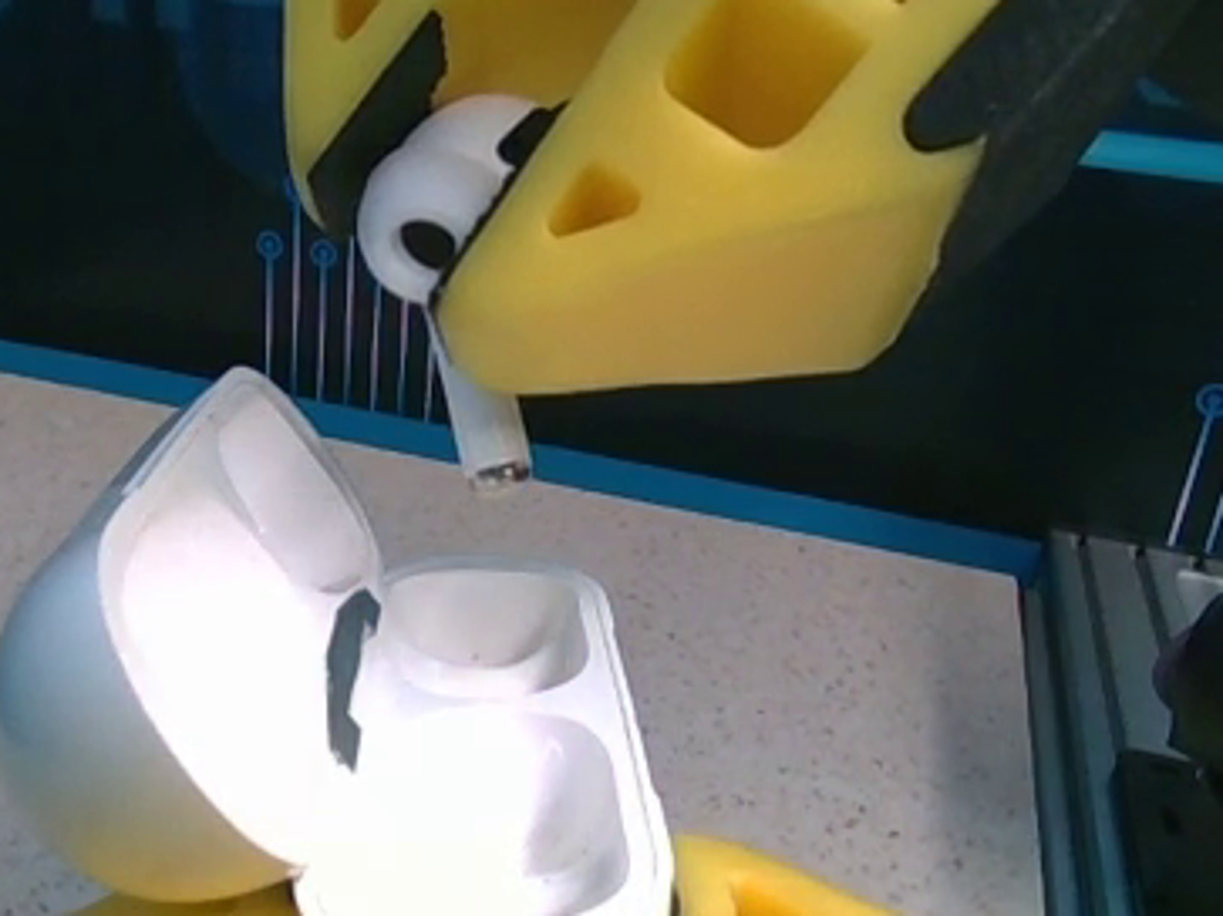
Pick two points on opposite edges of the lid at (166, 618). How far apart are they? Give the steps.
Physical size ≈ 2.0 cm
Endpoints: (72, 538), (339, 764)
Size in pixels = √((339 − 72)² + (764 − 538)²) = 350 px
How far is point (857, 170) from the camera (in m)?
0.083
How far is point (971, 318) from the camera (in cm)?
69.3
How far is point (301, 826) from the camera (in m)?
0.069
